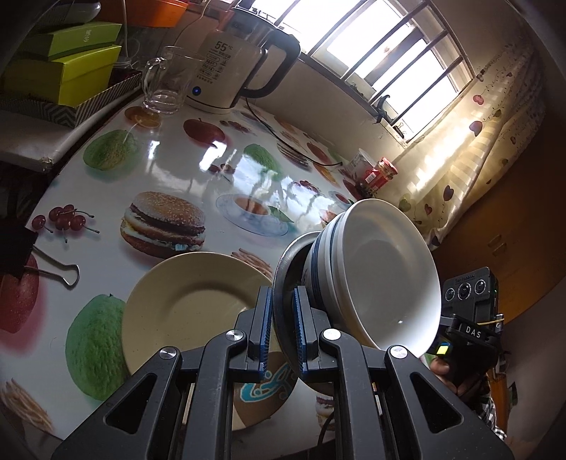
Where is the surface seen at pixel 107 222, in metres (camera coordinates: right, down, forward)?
(-0.173, -0.016, 0.165)

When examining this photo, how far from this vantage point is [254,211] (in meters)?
0.301

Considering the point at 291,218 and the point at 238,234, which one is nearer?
the point at 238,234

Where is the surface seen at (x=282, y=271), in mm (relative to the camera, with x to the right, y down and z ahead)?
(0, 20, 129)

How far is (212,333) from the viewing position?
15.5 centimetres

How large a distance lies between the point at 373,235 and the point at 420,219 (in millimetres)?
815

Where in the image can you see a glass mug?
(169, 81)

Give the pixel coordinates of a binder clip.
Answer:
(13, 251)

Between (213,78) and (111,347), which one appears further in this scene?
(213,78)

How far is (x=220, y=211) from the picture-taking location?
0.863 feet

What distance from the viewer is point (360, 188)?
0.611m

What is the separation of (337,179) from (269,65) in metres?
0.402

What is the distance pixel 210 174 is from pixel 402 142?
0.825m

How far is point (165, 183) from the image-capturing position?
0.766 feet

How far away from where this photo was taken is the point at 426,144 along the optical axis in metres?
0.623

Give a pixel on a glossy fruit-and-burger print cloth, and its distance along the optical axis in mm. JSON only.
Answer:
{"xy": [176, 170], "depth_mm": 256}

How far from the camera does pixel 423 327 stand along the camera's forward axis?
0.125 m

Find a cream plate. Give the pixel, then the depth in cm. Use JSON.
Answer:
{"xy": [191, 301], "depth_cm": 16.0}

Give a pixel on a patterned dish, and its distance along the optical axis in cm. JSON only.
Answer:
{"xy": [265, 396], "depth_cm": 13.7}

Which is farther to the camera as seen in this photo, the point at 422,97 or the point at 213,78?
the point at 422,97

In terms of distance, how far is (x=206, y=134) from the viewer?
1.110 ft

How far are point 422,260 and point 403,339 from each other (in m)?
0.067

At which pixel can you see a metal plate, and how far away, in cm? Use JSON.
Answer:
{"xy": [287, 262], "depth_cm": 13.3}
